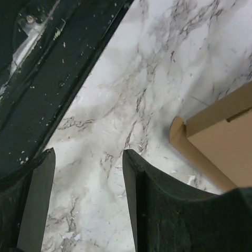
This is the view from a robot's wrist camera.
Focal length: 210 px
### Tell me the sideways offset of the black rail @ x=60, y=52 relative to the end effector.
Left: 0.034 metres

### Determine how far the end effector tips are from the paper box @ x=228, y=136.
0.139 metres

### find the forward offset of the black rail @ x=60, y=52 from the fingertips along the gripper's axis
0.133 metres

